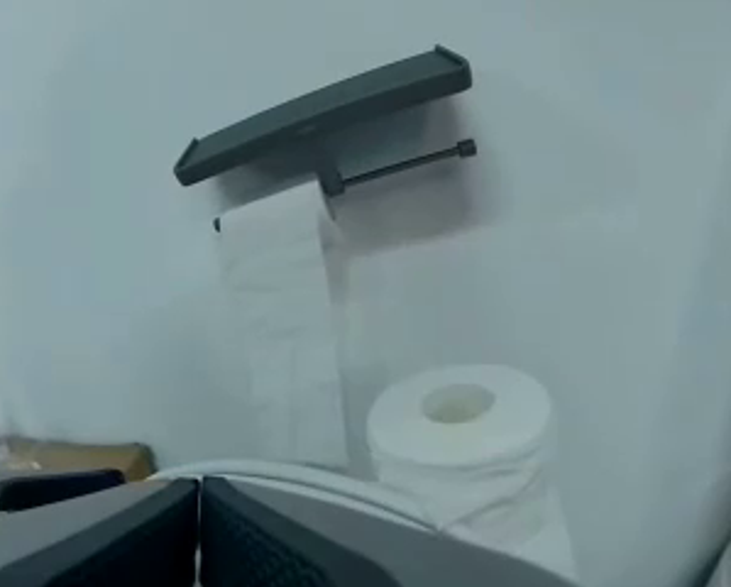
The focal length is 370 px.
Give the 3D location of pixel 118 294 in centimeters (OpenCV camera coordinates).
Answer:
(-36.1, 0.1, 46.5)

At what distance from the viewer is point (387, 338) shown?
45.0cm

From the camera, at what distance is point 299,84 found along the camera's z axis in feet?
1.27

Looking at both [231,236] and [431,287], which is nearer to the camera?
[231,236]

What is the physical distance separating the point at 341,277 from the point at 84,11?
55.7 cm

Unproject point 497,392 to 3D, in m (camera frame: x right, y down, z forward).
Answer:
(0.078, 0.055, 0.223)

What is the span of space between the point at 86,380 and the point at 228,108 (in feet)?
1.70

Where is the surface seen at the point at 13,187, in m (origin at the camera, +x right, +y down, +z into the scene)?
(-0.601, -0.206, 0.440)

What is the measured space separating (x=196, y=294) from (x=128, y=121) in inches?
10.44

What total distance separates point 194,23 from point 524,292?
1.642ft

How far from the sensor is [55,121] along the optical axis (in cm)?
40.9

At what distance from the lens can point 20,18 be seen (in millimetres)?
368

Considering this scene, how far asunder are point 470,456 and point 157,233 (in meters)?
0.45

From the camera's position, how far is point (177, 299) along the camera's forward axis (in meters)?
0.46

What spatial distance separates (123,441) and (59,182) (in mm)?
477

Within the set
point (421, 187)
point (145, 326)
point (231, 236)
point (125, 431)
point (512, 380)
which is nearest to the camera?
point (512, 380)

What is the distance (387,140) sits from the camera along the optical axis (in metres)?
0.40

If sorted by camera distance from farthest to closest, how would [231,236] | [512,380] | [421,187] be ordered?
1. [421,187]
2. [231,236]
3. [512,380]

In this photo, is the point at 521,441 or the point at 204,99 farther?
the point at 204,99

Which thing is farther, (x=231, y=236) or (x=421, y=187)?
(x=421, y=187)

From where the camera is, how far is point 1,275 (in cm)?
48.4

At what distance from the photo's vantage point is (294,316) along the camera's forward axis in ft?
1.23

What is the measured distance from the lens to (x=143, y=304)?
464 mm
